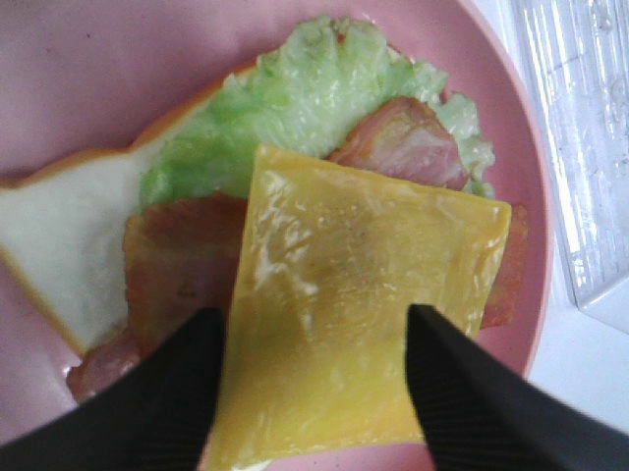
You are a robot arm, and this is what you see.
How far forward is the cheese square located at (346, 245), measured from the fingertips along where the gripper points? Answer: Counting only the direction the gripper points, the cheese square is ahead of the jaw tips by 1.5 centimetres.
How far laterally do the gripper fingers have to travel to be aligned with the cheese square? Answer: With respect to the gripper tips, the lateral displacement of the cheese square is 0.9 centimetres to the right.
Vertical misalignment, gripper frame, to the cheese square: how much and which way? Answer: Viewed through the wrist-mounted camera, the cheese square is displaced vertically from the gripper's boresight by 1.9 centimetres up.
